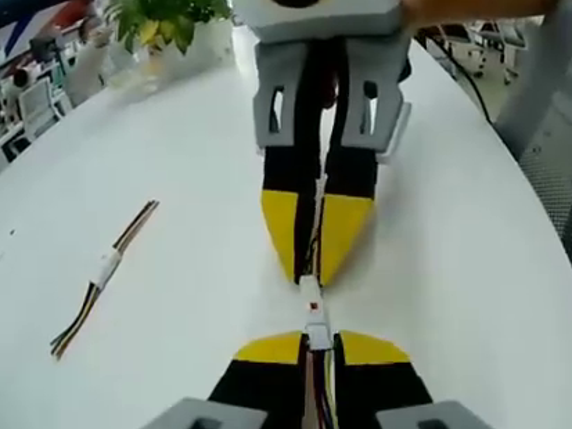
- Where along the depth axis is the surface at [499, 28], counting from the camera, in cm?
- Estimated at 229.7 cm.
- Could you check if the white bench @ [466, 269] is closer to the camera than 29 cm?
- Yep
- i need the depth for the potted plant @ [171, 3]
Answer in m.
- Close to 0.489 m.
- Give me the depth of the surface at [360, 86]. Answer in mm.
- Looks like 126 mm.
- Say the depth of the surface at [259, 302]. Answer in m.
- Approximately 0.155 m.
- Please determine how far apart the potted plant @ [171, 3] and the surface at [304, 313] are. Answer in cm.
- Just about 67.6 cm.
